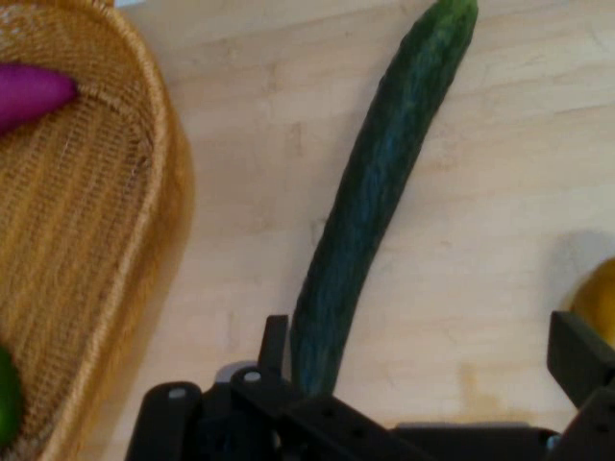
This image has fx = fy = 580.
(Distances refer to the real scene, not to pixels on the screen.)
point-to-point distance the point at (410, 228)–the point at (498, 88) = 0.11 metres
depth at the point at (498, 88) = 0.37 metres
camera-to-point at (332, 230) distance = 0.34 metres
the point at (209, 110) z-depth = 0.41 metres
